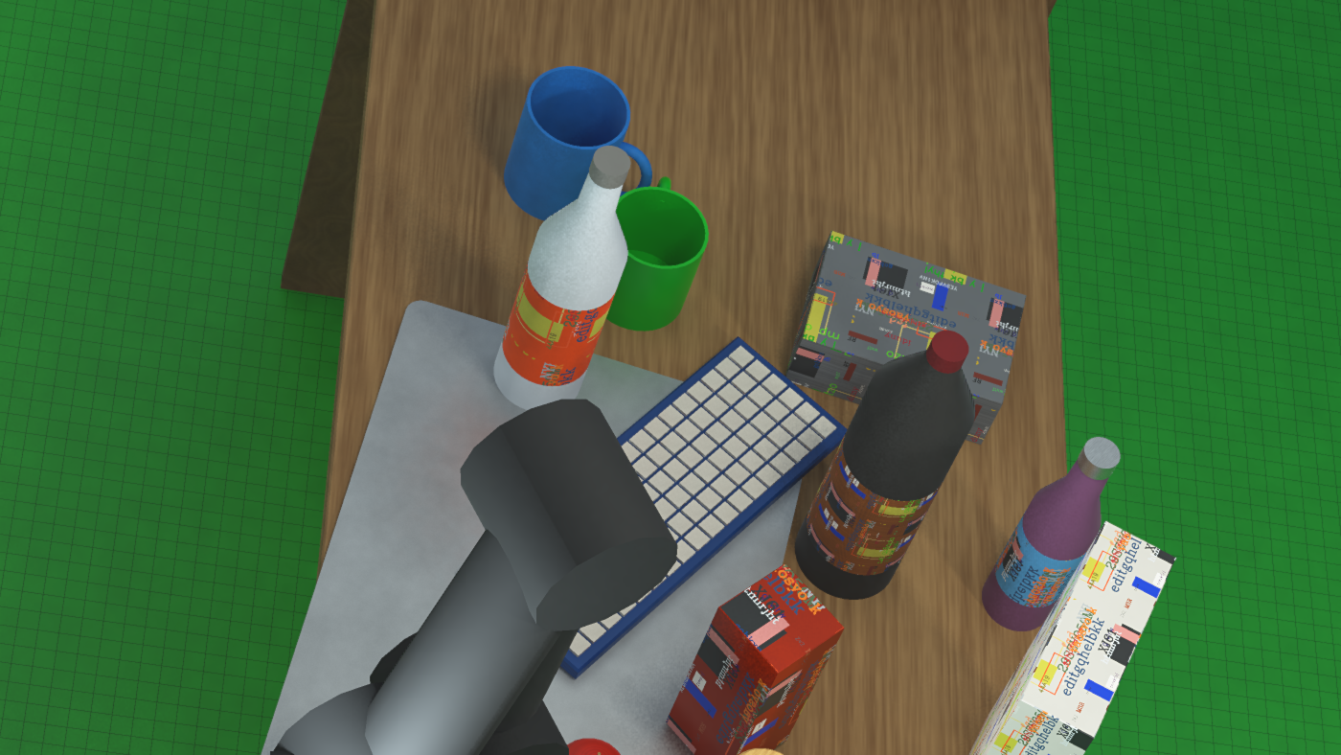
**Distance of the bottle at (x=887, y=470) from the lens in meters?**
~2.89 m.

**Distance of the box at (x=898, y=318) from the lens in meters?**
~3.14 m.

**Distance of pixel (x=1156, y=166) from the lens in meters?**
~4.29 m.

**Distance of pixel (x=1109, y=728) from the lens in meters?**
~3.83 m.

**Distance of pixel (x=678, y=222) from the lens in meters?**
~3.15 m.

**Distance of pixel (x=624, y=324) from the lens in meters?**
~3.15 m.

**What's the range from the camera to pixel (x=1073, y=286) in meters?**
~4.16 m.

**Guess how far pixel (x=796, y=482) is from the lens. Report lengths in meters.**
~3.09 m.

